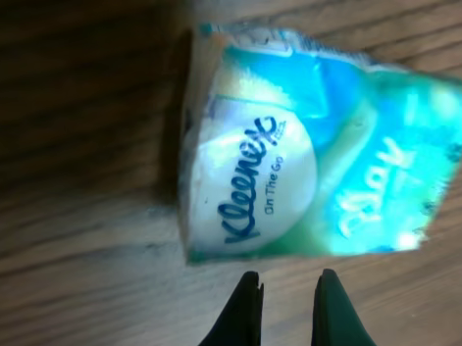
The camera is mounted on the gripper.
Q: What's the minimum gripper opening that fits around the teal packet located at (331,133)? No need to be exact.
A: Just about 50 millimetres.
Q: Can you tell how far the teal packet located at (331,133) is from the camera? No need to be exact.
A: That's 72 millimetres.
